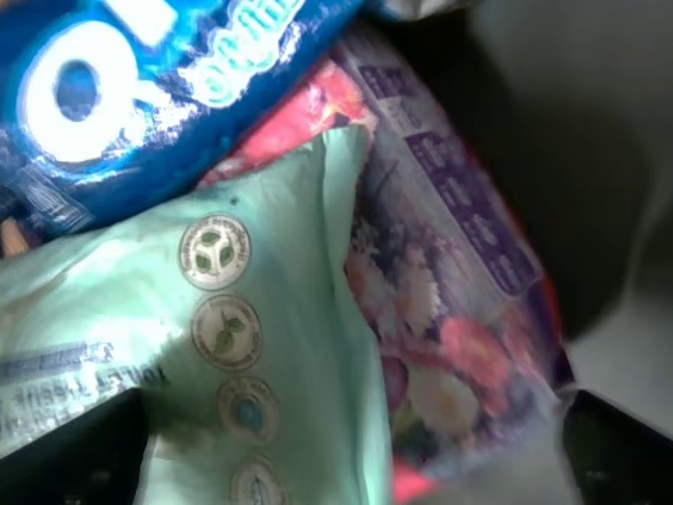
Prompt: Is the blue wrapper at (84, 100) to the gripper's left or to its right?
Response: From what I can see, left.

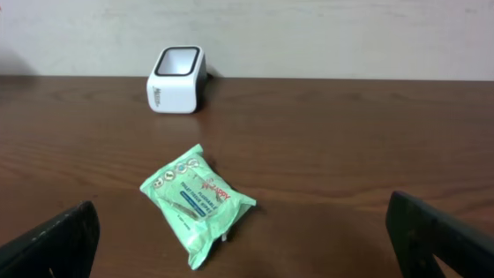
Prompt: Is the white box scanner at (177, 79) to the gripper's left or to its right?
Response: From what I can see, left.

